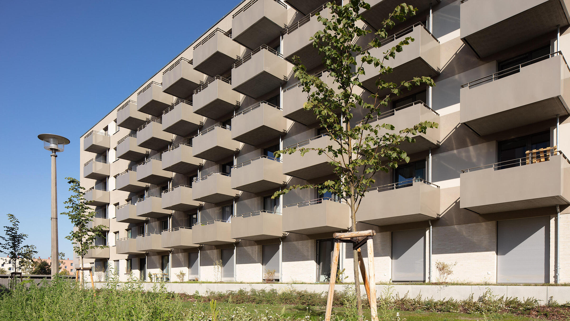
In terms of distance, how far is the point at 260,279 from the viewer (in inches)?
1078

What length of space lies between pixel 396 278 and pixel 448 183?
16.7 ft

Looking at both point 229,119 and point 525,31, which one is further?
point 229,119

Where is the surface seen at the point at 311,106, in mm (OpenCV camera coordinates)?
(635, -1278, 9953)

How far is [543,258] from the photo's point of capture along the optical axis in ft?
51.0

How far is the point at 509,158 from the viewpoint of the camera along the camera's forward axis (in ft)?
56.5

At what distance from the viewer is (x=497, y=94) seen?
16.0m

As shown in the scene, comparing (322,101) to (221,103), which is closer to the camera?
(322,101)

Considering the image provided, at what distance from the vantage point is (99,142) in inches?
1978

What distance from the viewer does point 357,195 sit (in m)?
10.2

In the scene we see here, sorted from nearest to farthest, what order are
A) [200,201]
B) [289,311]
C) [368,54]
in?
[368,54] < [289,311] < [200,201]

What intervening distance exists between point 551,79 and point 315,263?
47.9 feet

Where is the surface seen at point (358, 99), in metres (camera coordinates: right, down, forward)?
(1.62, -1.36, 9.35)

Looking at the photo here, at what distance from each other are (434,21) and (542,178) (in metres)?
9.51

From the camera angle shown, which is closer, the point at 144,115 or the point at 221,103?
the point at 221,103

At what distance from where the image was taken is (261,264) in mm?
27484

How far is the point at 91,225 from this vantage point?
165 feet

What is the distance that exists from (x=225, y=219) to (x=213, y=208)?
153cm

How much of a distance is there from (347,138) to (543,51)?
11701 millimetres

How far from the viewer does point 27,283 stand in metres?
21.7

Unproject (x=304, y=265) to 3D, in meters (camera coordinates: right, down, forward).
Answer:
(1.11, 6.01, 24.27)

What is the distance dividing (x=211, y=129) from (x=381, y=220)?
15.9m

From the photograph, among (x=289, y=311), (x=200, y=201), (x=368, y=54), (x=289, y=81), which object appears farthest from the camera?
(x=200, y=201)
